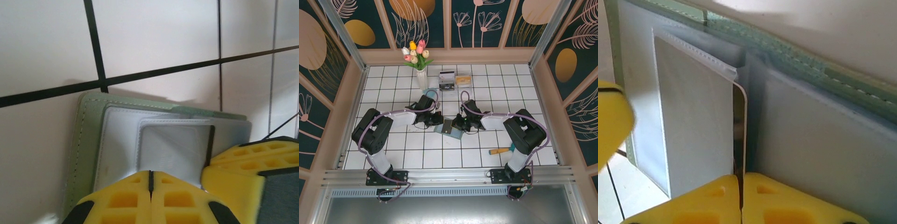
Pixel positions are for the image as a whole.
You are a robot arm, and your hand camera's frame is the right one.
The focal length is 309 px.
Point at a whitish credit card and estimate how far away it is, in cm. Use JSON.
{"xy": [741, 121], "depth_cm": 8.7}
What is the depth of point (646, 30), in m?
0.12
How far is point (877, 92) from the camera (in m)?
0.07
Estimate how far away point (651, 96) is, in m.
0.13
